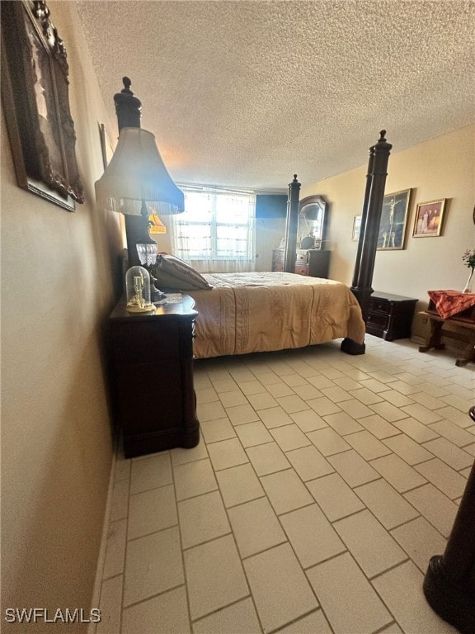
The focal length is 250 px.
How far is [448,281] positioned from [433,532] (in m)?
2.83

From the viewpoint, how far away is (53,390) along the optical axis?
0.61 metres

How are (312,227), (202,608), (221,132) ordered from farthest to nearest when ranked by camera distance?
(312,227) > (221,132) > (202,608)

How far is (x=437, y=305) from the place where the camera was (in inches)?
107

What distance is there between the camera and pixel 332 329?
8.94 feet

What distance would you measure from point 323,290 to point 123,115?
2.13 metres

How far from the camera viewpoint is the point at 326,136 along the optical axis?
3.03 m

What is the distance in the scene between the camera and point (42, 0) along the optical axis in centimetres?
70

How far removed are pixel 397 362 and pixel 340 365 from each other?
0.63 m

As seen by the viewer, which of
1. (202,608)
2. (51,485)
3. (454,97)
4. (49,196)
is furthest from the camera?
(454,97)

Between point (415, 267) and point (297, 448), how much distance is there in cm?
301

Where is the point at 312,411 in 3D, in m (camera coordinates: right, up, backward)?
(0.53, -0.67, -1.81)

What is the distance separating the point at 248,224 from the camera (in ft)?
19.2

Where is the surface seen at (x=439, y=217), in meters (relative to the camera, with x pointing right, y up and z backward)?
(2.35, 1.16, -2.96)

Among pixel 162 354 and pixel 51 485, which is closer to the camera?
pixel 51 485

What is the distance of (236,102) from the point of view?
234cm

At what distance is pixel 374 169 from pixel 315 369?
6.60 ft

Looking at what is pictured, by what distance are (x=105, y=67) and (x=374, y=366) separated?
134 inches

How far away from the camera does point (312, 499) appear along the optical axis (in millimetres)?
1164

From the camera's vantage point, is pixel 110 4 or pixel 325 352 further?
pixel 325 352

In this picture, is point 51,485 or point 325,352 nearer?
point 51,485

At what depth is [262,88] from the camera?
2145mm

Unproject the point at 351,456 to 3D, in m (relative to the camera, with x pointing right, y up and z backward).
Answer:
(0.63, -0.78, -1.41)
